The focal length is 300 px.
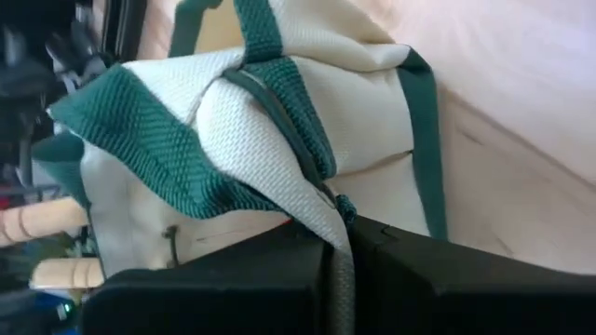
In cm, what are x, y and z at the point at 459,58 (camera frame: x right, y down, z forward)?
(8.4, -5.8, 15.6)

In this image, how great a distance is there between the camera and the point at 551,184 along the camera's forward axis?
0.450 feet

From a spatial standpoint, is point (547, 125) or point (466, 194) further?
point (466, 194)

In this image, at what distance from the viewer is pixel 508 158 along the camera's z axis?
147mm

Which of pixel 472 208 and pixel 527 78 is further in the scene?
pixel 472 208

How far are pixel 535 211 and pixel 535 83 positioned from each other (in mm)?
60

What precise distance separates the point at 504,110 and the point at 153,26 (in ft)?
1.28

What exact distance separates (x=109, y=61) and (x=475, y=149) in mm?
469

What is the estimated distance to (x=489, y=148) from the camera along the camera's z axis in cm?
15.2

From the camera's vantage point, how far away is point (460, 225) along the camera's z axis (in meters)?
0.17

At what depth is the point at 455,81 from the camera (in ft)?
0.52

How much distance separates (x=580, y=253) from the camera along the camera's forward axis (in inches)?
5.26

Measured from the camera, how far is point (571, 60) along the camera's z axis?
128mm

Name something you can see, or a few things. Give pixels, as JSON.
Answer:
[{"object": "gardening bag", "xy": [279, 130]}]

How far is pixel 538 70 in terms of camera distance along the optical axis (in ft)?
0.45

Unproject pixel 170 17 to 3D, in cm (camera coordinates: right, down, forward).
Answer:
(-14.6, -17.4, 34.4)

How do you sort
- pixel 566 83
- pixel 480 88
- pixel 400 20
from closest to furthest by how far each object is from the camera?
1. pixel 566 83
2. pixel 480 88
3. pixel 400 20

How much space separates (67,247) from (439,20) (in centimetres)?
57.9
